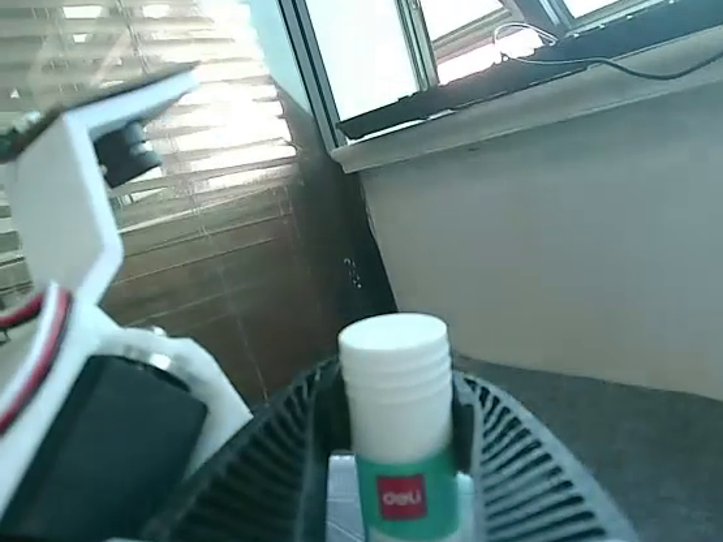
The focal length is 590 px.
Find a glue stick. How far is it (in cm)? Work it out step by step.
Pixel: (395, 356)
Opposite edges: (354, 452), (450, 443)
Span in the image = √((450 - 354)² + (452 - 443)²) = 96 px
Real span ≈ 1.9 cm
Depth = focal length · real span / span in the image = 590 · 1.9 / 96 = 11.7 cm
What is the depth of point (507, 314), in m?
0.606
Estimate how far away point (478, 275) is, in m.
0.612
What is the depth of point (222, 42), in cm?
57.1
